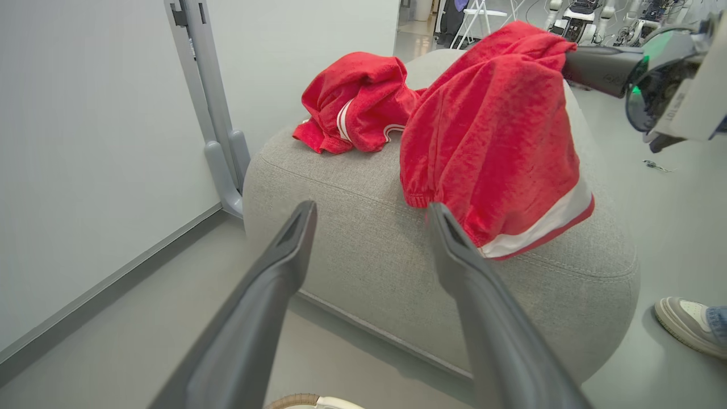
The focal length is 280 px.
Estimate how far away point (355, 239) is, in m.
0.36
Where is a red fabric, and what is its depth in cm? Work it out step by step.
Location: (362, 80)
Edges: (332, 152), (380, 56)
Apparent size = sqrt((380 - 332)^2 + (152 - 56)^2) = 107 px
Physical size ≈ 13.6 cm
Depth = focal length * physical size / apparent size = 280 * 13.6 / 107 = 35.6 cm
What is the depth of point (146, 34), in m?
0.43
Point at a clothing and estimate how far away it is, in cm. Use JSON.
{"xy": [488, 159], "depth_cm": 22.2}
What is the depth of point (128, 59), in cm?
42.6
